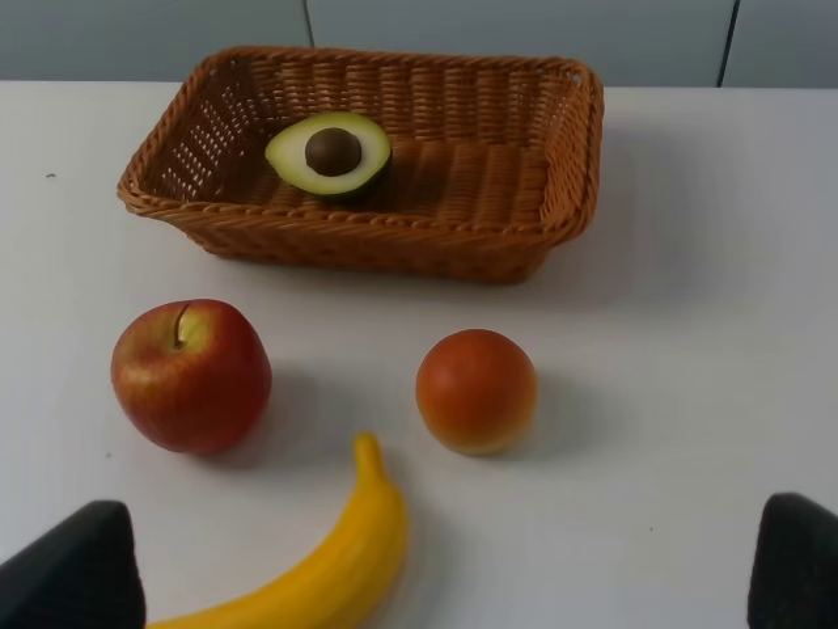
### Work out how far the gripper fingertips are from the round orange fruit. Give it in cm.
around 28.4cm

### wrist cam: the banana above or below the jaws' center line, how far
Give it in cm.
16.7cm down

### Horizontally speaking, is the glossy red apple right of the tool tip?
no

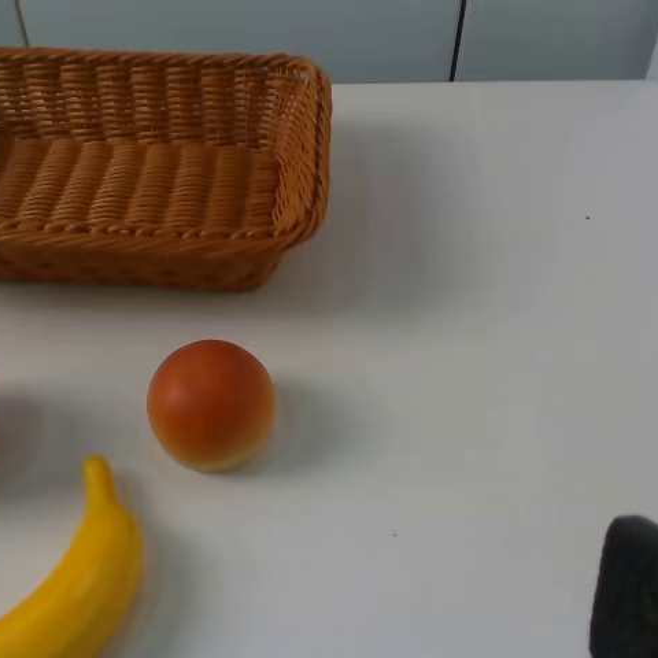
### Work out how far the gripper fingertips are from the banana. Give it in cm.
around 25.9cm

### Horizontally speaking, is the round orange-red fruit right of the tool tip?
no

